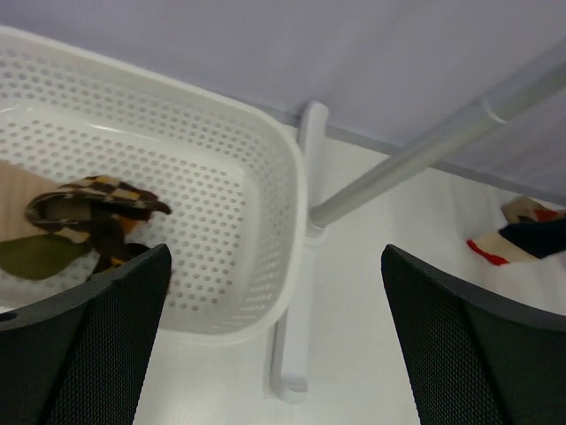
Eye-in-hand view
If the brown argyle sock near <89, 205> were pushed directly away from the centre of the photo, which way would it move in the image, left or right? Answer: Left.
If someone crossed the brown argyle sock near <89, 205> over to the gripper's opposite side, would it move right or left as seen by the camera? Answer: Right.
